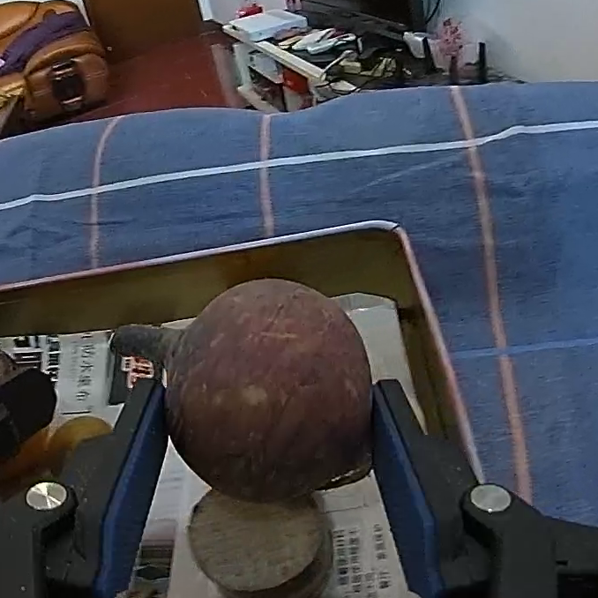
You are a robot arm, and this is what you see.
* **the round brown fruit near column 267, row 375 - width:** 4.0 centimeters.
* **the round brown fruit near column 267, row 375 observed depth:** 9.7 centimeters.
